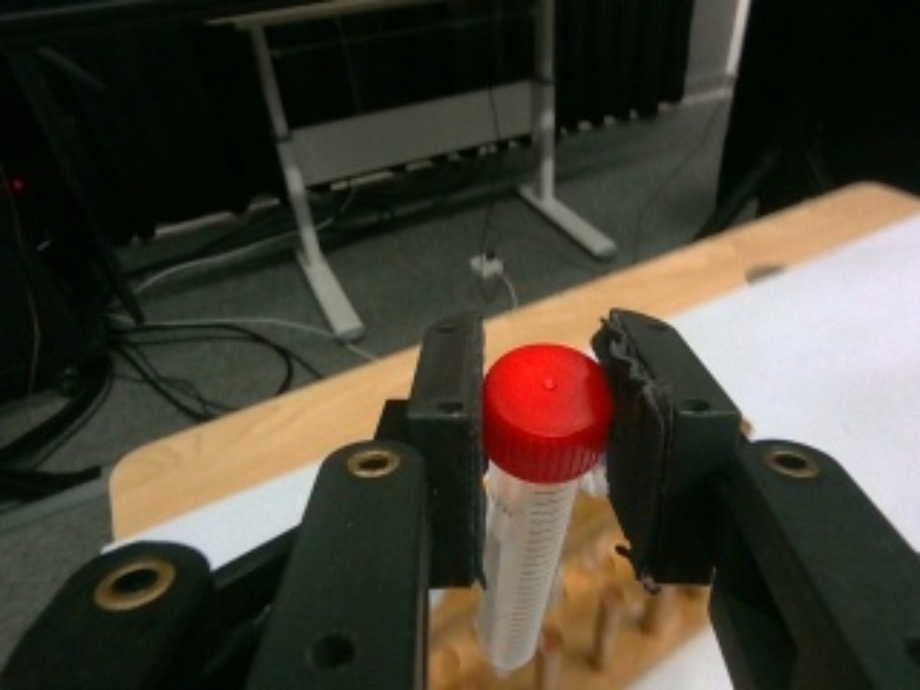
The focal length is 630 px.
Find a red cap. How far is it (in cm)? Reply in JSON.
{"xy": [547, 401], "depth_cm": 9.2}
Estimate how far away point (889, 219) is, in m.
0.629
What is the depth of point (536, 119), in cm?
177.6
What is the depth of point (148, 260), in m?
1.825
